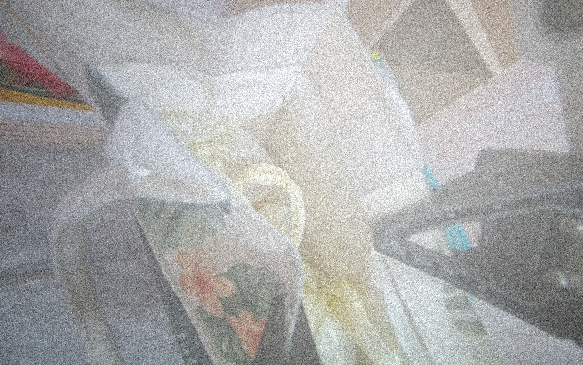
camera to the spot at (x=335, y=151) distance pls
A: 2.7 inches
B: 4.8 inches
B: 4.8 inches
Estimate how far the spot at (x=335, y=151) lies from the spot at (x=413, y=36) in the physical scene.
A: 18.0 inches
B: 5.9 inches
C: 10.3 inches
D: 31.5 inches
A: 18.0 inches
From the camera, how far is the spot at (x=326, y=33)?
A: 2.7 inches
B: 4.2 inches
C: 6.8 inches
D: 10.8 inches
B: 4.2 inches
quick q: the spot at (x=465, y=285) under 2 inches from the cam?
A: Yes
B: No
B: No
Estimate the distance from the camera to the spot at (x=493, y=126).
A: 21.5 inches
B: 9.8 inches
A: 21.5 inches
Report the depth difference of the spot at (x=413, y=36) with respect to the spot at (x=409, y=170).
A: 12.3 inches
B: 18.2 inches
A: 12.3 inches
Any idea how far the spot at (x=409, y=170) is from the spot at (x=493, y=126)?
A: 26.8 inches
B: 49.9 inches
A: 26.8 inches
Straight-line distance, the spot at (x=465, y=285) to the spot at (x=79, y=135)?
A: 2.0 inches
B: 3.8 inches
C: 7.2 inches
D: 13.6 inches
D: 13.6 inches
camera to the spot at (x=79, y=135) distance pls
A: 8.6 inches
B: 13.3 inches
A: 8.6 inches
